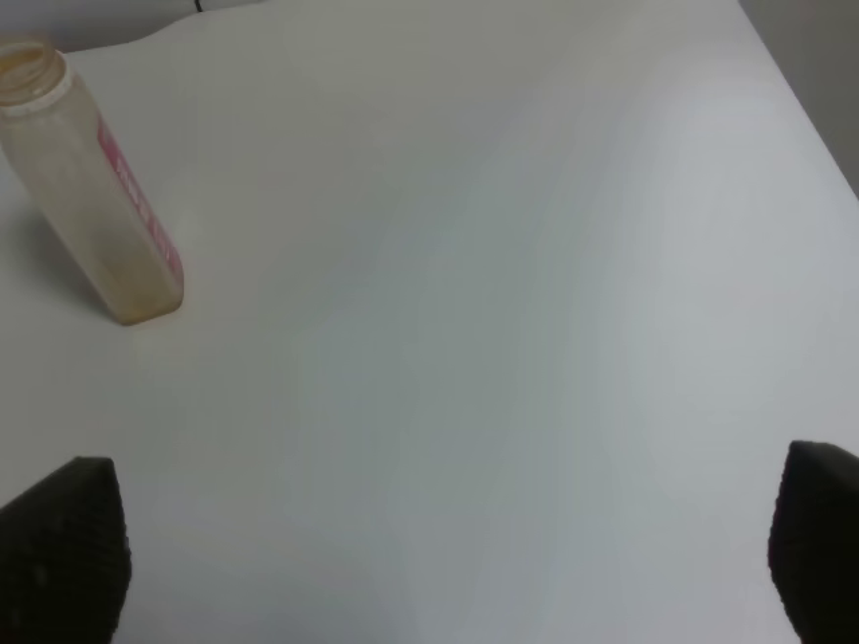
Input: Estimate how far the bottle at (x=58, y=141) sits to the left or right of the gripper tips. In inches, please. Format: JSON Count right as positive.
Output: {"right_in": -5.8}
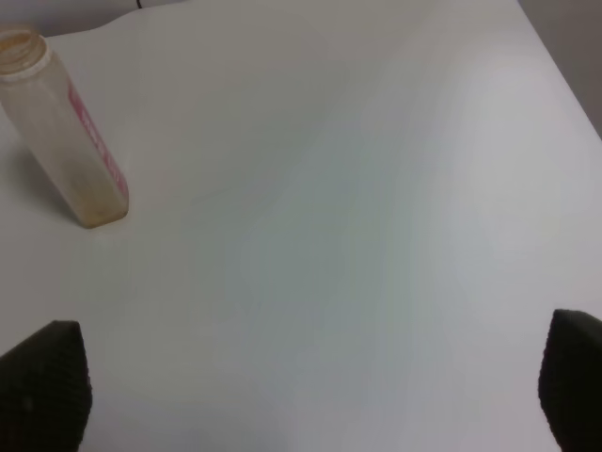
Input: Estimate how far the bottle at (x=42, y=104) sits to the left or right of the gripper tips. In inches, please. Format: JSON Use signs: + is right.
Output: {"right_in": -5.8}
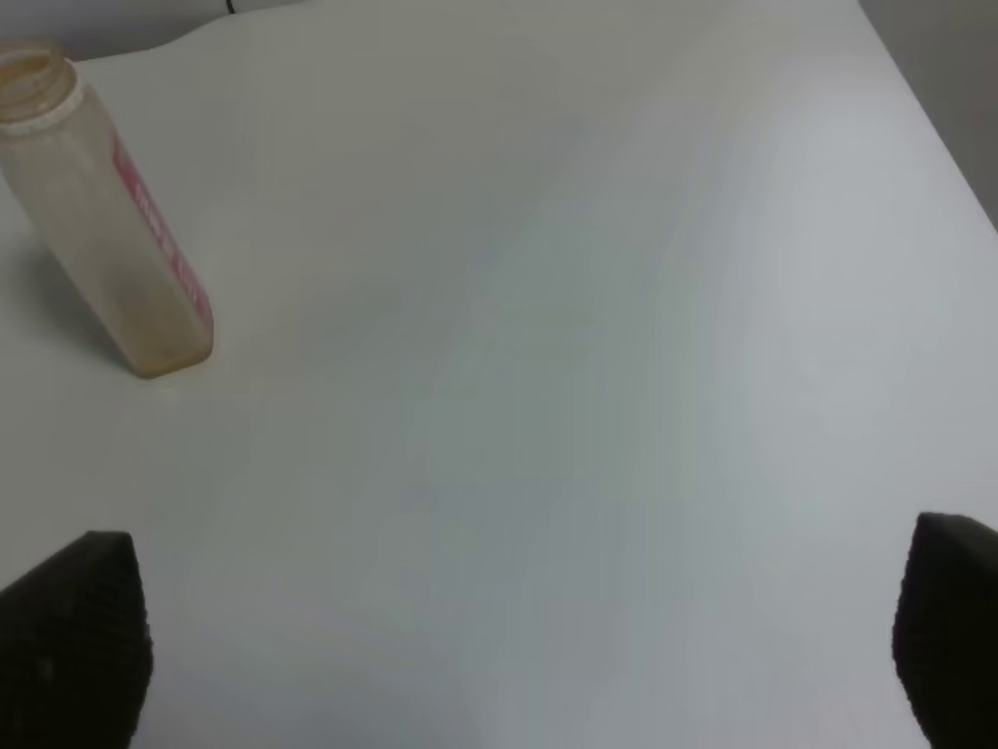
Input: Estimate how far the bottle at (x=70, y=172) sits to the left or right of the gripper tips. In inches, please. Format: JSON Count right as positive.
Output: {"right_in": -5.8}
